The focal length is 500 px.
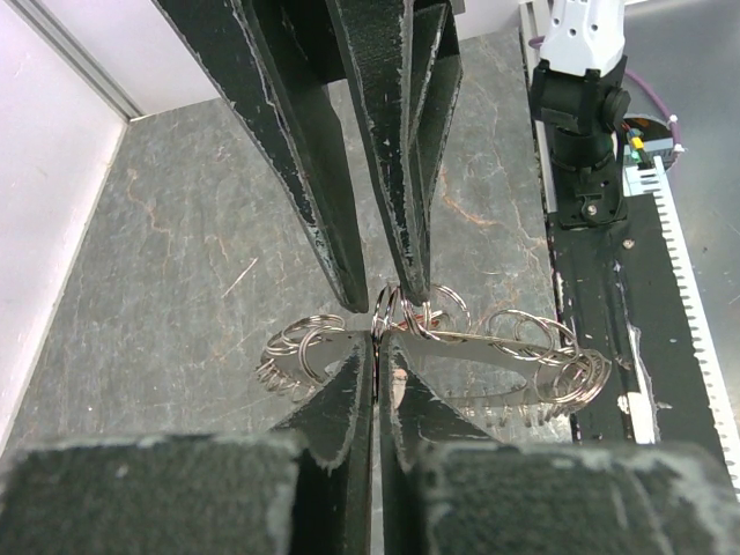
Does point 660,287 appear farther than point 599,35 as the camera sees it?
Yes

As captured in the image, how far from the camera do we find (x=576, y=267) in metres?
0.522

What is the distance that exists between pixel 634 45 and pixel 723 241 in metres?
0.309

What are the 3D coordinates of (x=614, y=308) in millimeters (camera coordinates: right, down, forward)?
(243, 30, 488)

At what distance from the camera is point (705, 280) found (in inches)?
18.59

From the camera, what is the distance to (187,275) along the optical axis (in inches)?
27.47

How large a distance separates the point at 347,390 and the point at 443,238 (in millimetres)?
506

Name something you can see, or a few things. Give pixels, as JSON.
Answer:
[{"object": "keyring", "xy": [533, 348]}]

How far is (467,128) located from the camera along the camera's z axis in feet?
2.174

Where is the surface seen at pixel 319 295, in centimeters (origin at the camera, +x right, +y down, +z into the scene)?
(-6.1, 2.2, 61.1)

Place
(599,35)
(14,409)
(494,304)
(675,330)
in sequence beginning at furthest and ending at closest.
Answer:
1. (14,409)
2. (494,304)
3. (675,330)
4. (599,35)

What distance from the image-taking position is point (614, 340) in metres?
0.474

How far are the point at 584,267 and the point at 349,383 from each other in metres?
0.475

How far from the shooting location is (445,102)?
5.94 inches

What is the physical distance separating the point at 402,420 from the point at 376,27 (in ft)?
0.256

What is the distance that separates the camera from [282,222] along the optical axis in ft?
2.259

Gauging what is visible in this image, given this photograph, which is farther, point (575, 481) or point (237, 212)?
point (237, 212)

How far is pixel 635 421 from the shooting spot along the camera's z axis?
43.6 cm
